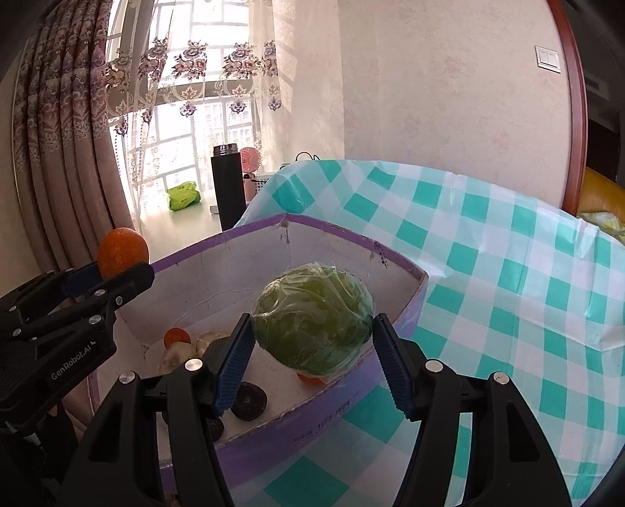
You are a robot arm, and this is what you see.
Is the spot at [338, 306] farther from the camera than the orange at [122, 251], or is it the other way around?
It's the orange at [122, 251].
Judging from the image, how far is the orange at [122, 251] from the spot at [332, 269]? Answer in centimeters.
I'd say 13.4 cm.
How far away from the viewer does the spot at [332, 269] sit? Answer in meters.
It's about 0.116 m away.
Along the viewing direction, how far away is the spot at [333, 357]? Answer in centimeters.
Depth: 9.7 cm.
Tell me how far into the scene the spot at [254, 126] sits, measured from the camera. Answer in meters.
Depth: 1.129 m.
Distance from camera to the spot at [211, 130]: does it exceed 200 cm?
no
